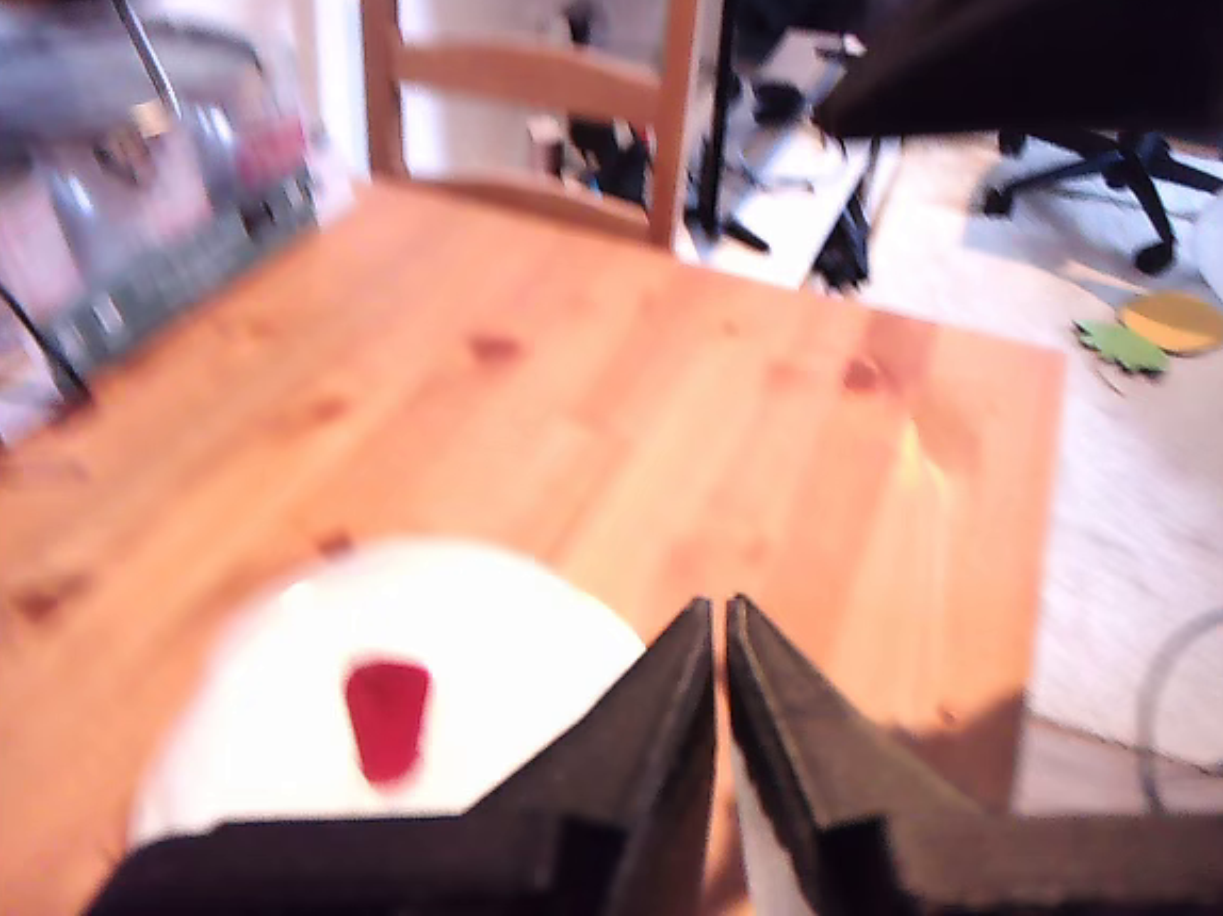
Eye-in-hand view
What's the distance to the dome from the camera position? I need it in inches. A rough figure will do. Format: JSON
=> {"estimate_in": 12}
How far away from the viewer does the chair sit? I need it in inches. A rough figure will do. Format: JSON
=> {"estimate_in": 32}
check: width of the dome < 2 inches? Format: JSON
=> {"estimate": true}
